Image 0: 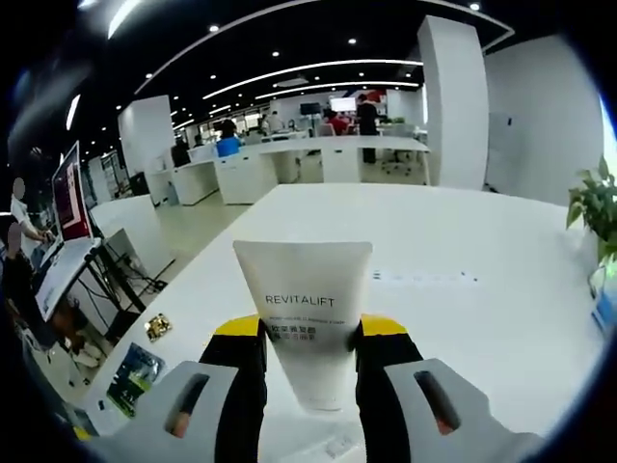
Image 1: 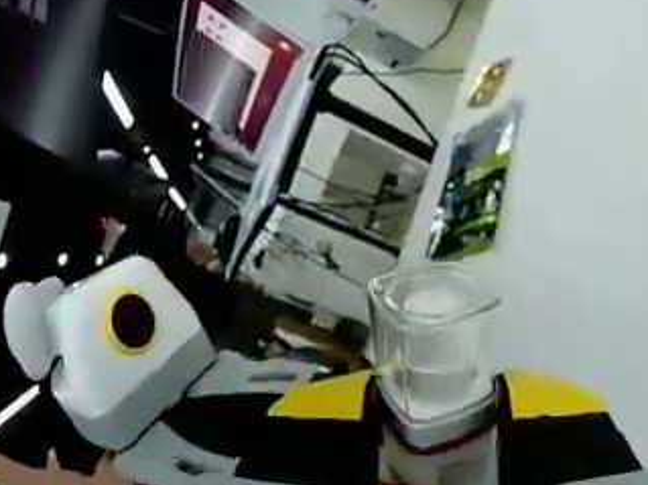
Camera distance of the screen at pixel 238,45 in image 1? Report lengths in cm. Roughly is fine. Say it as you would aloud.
Sixty-one centimetres.

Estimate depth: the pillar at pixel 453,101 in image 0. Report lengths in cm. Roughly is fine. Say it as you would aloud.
One hundred fifty-seven centimetres.

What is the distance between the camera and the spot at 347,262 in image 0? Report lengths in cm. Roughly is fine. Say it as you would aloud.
Eight centimetres.

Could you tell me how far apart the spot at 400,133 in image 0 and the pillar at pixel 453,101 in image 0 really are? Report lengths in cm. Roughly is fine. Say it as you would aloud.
One hundred fifty-five centimetres.

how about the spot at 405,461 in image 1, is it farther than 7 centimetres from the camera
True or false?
True.

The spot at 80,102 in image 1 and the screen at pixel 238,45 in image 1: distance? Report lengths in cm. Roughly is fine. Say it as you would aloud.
Thirty-five centimetres.

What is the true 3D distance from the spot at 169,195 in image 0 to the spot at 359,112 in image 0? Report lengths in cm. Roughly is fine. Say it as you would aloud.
Four hundred thirty-eight centimetres.

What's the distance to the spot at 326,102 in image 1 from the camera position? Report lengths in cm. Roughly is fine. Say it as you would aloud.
Seventy-five centimetres.

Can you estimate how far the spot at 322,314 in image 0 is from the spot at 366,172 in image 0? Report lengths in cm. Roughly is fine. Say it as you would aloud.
Three hundred ninety centimetres.

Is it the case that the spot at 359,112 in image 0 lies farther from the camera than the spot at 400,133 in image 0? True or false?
True.

